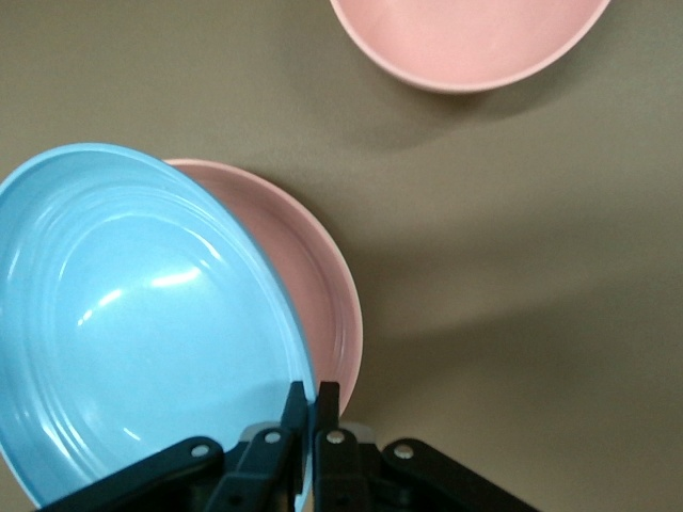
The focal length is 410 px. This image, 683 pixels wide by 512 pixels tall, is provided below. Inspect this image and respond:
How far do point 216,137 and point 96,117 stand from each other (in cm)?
8.4

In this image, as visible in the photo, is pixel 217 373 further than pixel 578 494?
No

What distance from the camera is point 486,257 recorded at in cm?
25.2

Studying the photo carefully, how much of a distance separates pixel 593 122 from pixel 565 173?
1.28 inches

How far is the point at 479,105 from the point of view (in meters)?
0.24

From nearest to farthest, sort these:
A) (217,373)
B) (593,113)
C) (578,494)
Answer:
1. (217,373)
2. (593,113)
3. (578,494)

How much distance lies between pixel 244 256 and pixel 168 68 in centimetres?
18.6

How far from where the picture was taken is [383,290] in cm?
26.1

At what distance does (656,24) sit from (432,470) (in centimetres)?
26.9

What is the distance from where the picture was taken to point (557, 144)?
0.789 feet

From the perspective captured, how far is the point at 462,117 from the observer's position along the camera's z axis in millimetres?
244

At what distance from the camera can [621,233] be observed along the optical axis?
0.24 metres

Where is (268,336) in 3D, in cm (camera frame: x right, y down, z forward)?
(-2.9, 3.0, 15.6)

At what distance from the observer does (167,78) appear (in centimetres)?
26.2

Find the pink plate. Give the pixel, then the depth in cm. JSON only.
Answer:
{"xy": [326, 309], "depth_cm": 24.6}

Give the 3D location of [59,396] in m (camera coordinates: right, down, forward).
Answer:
(-0.124, 0.060, 0.178)

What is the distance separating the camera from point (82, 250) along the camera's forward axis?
0.17m

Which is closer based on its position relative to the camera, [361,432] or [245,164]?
[361,432]
